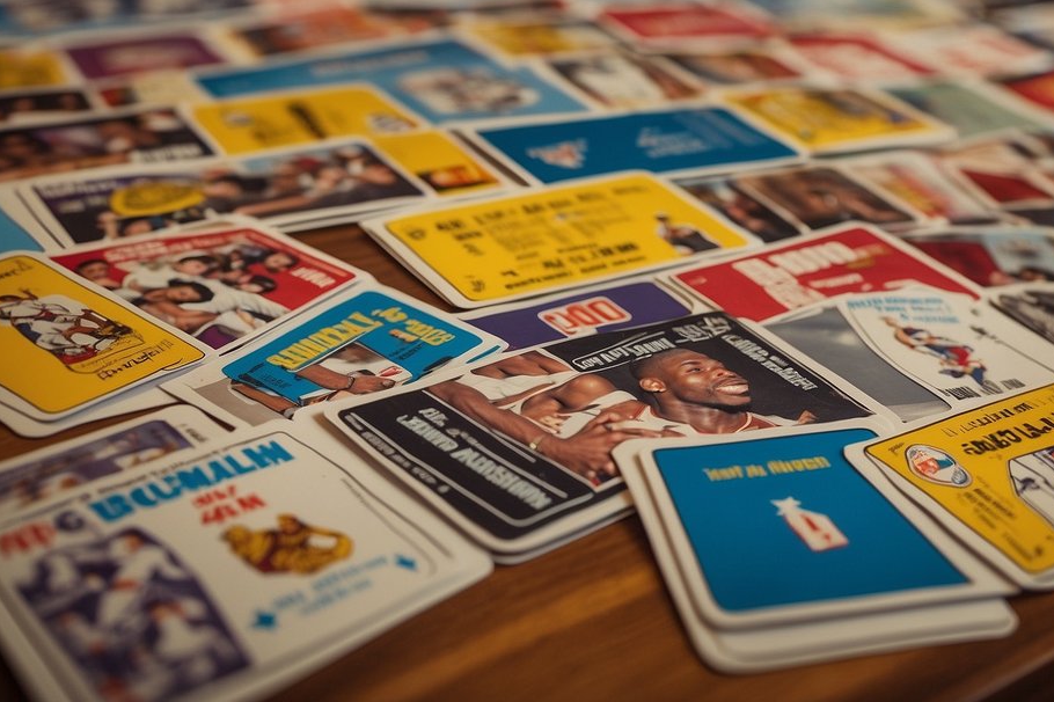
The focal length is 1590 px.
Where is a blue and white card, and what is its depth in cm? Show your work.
Position in the image: (410, 81)
Opposite edges: (197, 75), (590, 109)
Size in pixels = √((590 − 197)² + (109 − 75)²) = 394 px
Real size ≈ 12.4 cm
Distance = focal length × real size / size in pixels = 1590 × 12.4 / 394 = 50.0 cm
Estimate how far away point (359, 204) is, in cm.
40.8
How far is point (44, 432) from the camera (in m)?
0.308
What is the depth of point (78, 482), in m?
0.293
